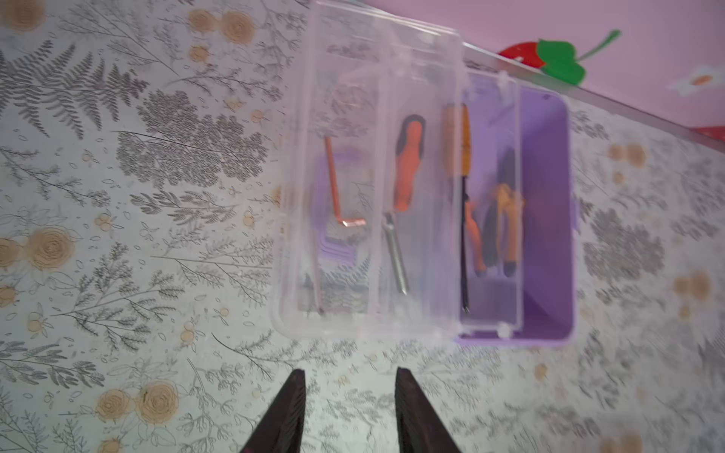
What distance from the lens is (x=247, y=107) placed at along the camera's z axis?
304 millimetres

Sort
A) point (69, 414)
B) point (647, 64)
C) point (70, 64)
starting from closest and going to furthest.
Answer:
point (69, 414) → point (70, 64) → point (647, 64)

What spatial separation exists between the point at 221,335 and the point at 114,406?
116mm

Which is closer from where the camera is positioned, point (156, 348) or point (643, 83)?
point (156, 348)

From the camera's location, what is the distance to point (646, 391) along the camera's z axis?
37.0 cm

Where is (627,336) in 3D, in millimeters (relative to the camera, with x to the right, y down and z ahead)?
(406, 135, 372)

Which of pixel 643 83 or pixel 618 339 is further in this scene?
pixel 643 83

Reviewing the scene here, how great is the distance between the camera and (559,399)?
344 millimetres

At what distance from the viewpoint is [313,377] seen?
291 millimetres

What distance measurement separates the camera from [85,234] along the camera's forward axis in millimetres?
264

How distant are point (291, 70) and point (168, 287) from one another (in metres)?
0.277

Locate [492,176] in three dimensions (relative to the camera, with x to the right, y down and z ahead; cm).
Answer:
(19.3, -7.8, 34.6)

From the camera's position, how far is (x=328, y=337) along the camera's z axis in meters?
0.298

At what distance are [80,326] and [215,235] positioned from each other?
0.151 m

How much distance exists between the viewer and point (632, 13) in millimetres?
313

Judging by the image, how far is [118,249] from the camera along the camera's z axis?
10.54 inches

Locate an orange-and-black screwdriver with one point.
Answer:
[408,165]

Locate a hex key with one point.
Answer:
[333, 184]

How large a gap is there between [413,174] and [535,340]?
206 millimetres
